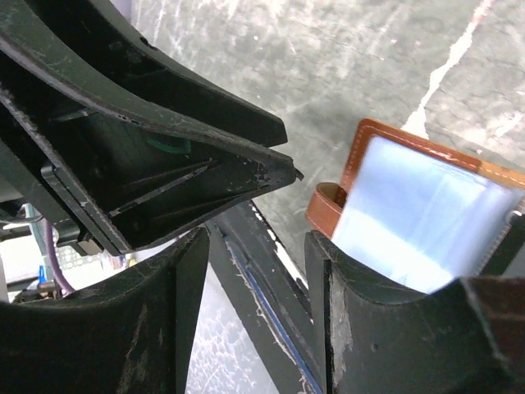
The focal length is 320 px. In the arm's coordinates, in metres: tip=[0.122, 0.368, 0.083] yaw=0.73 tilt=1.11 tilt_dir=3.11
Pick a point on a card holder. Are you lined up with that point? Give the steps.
Card holder: pixel (418, 209)
Going straight down, the gripper lands at: (329, 216)
Offset right in the picture ≈ 0.043 m
Offset up in the picture ≈ 0.012 m
Picture right, in the arm's axes = (cos(yaw), sin(yaw)) = (cos(0.73), sin(0.73)) = (0.745, 0.667)
Picture up, in the arm's axes = (-sin(yaw), cos(yaw)) = (-0.667, 0.745)
Move = offset right * picture right + offset up * picture up = 0.043 * (0.745, 0.667) + 0.012 * (-0.667, 0.745) = (0.024, 0.038) m
Goal = tip + move = (0.122, 0.368) + (0.024, 0.038) = (0.146, 0.406) m
Length of the move = sqrt(0.024^2 + 0.038^2) = 0.045 m
Lined up (within 0.02 m)? 0.045 >= 0.02, so no
